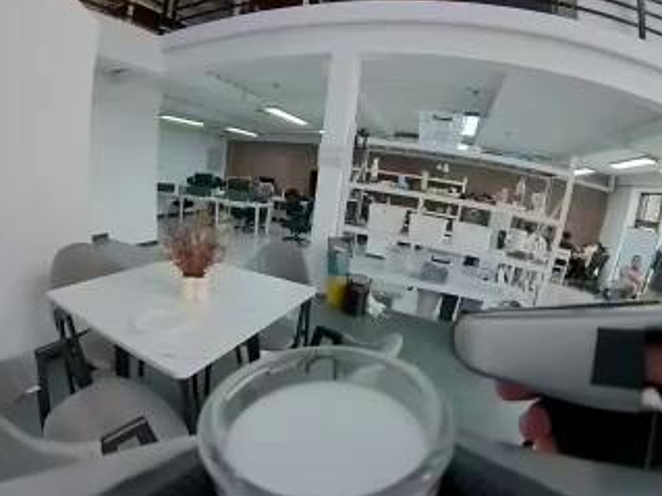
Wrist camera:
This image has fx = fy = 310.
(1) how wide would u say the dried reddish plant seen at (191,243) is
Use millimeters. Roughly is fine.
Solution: 157
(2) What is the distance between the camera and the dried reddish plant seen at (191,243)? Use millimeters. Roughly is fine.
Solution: 891
